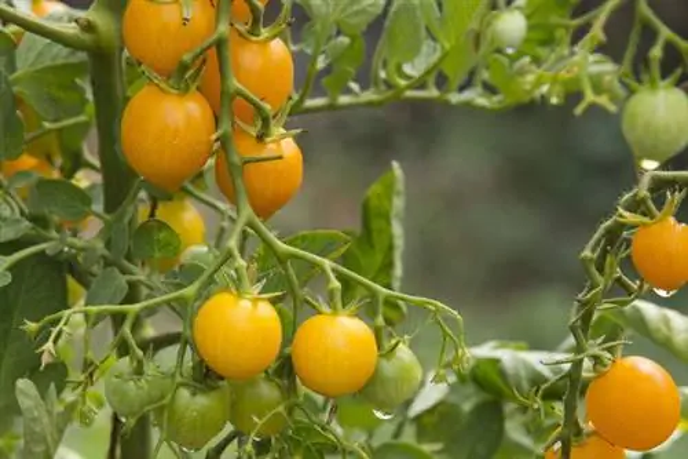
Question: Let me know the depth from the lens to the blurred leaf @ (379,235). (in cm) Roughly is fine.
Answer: 76

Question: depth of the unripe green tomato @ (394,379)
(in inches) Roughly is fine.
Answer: 23

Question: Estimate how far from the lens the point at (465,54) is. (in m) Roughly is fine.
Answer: 0.77

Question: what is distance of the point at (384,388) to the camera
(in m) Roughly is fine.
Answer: 0.58

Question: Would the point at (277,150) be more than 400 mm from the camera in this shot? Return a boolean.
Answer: true

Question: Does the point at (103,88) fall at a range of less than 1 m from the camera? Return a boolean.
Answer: true

